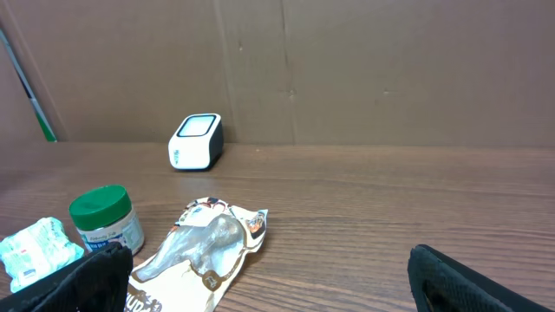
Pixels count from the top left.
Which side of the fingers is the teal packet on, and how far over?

Left by 32.2 cm

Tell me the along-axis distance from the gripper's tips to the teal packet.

21.4 cm

